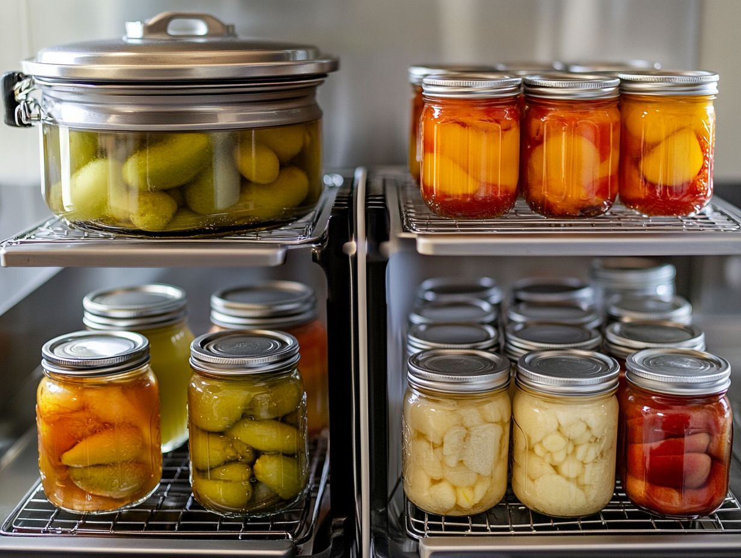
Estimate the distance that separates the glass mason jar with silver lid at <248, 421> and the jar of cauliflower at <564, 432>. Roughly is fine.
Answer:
23 centimeters.
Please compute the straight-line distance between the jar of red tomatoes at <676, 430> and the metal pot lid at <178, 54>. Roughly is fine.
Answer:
43 centimeters.
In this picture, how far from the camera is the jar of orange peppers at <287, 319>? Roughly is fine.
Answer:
108 centimeters.
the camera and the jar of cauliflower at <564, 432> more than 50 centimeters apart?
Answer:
Yes.
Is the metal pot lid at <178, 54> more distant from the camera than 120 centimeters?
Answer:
No.
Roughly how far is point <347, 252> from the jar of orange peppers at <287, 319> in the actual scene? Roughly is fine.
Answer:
17 centimeters.
